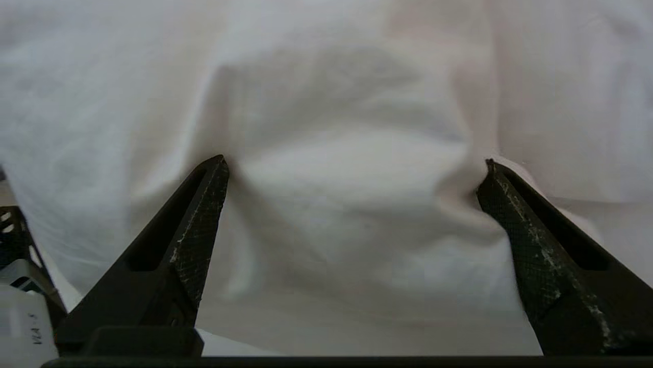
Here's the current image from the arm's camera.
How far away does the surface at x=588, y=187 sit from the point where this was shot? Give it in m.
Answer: 0.170 m
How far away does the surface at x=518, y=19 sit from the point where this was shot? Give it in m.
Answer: 0.150 m
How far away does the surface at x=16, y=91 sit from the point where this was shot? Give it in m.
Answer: 0.144 m
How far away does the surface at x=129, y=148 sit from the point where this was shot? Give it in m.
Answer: 0.140 m
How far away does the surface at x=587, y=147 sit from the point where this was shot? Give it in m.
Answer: 0.164 m
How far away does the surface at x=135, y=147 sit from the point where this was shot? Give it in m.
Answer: 0.140 m
